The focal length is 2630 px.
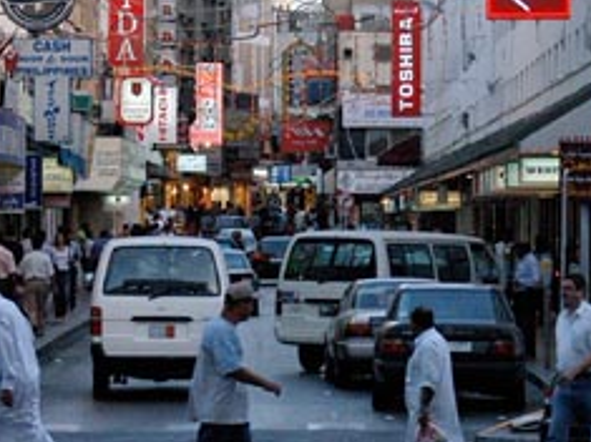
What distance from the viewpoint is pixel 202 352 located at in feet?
57.8

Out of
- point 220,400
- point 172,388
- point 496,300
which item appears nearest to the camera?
point 220,400

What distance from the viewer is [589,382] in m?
19.7

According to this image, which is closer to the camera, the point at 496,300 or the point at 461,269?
the point at 496,300

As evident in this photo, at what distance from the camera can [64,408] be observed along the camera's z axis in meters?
31.8

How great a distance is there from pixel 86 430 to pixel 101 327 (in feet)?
15.7

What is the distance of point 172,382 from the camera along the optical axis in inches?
1460

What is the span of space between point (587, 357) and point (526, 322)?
2210 centimetres

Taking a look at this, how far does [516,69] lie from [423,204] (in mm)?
9589

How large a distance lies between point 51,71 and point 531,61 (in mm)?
12599

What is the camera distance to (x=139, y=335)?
32821mm

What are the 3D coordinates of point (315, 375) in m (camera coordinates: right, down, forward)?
(0.29, 2.26, 38.68)

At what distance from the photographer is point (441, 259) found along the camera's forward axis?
3818 centimetres

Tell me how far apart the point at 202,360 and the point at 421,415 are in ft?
7.63

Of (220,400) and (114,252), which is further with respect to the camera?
(114,252)

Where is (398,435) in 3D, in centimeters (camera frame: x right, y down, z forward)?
(107, 224, 2755)

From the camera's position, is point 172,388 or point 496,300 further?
point 172,388

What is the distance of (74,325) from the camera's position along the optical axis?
169 feet

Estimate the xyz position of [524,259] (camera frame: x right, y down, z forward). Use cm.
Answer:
(359, 61, 4145)

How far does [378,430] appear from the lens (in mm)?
28174

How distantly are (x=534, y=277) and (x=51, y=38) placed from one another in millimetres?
15573

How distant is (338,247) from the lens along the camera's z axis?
3870cm

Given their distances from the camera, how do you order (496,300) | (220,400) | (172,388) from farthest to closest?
(172,388)
(496,300)
(220,400)
